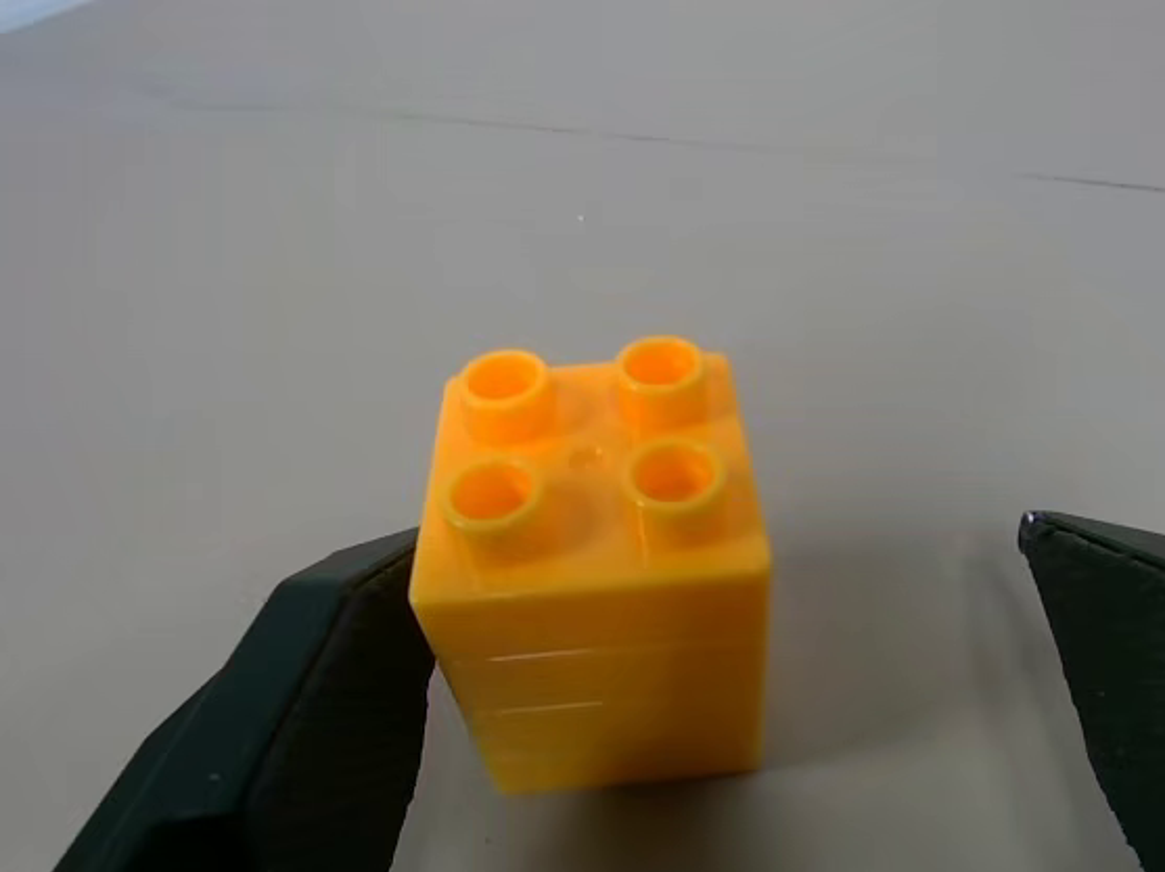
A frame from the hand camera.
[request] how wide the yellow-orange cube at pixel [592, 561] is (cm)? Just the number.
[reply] 3.0
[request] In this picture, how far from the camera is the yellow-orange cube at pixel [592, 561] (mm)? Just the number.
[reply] 71
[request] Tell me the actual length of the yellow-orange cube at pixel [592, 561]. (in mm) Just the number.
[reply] 46
